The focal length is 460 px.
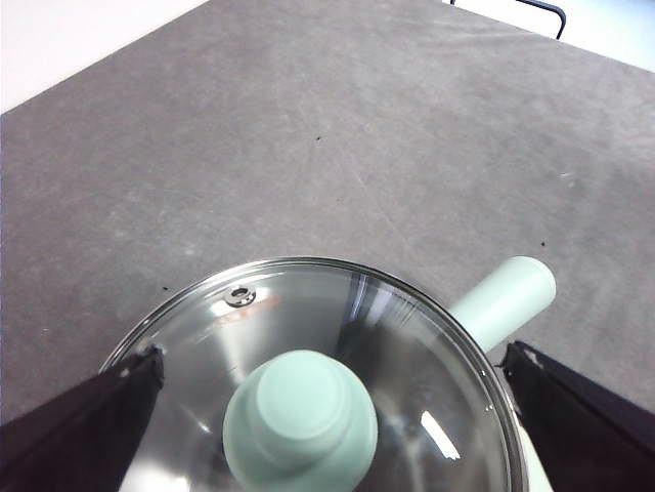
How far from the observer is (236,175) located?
17.68 inches

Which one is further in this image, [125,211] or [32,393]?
[125,211]

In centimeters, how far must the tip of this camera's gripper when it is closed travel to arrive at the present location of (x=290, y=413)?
2.4

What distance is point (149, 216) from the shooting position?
0.41m

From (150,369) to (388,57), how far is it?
56.1 centimetres

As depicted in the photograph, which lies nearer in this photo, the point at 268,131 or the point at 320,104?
the point at 268,131

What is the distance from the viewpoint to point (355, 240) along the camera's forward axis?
1.342ft

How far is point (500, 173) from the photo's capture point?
471 millimetres

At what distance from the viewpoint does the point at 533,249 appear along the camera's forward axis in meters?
0.41

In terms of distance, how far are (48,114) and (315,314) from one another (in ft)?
1.44

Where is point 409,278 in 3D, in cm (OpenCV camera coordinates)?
(6.2, 2.7, 38.7)

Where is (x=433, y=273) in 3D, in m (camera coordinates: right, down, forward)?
(0.083, 0.023, 0.391)

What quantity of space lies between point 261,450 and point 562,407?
8.4 cm

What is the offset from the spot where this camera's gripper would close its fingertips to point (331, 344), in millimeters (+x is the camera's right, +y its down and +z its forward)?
(-3, 13, 80)

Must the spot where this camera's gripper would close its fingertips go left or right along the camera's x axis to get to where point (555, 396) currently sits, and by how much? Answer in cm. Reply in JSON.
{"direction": "right", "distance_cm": 4.5}

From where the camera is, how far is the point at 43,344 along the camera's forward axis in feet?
1.09

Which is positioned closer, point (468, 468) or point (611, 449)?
point (611, 449)

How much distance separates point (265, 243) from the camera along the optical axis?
0.40 metres

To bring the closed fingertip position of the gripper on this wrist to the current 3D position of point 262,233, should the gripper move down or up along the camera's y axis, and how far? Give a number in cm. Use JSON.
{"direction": "up", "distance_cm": 4.1}

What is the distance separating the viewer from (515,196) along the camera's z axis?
452mm

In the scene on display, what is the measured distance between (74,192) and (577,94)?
564 millimetres

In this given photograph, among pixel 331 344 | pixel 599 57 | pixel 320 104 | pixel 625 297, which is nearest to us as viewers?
pixel 331 344

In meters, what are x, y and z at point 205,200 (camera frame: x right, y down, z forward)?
(-0.119, -0.042, 0.427)

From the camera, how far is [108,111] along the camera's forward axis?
0.50m

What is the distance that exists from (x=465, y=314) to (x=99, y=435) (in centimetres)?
17.9

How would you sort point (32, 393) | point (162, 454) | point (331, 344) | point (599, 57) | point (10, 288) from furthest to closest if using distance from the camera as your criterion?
1. point (599, 57)
2. point (10, 288)
3. point (32, 393)
4. point (331, 344)
5. point (162, 454)
